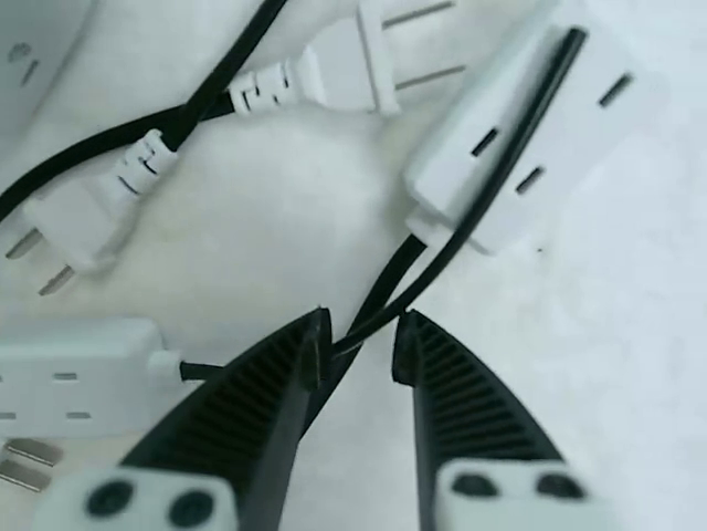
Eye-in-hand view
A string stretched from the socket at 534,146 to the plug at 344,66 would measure 1.9 inches.
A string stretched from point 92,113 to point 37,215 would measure 1.2 inches.
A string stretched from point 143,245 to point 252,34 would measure 2.5 inches.
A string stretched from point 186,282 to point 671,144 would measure 5.0 inches.
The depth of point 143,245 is 5.6 inches.
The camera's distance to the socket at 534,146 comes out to 3.9 inches.
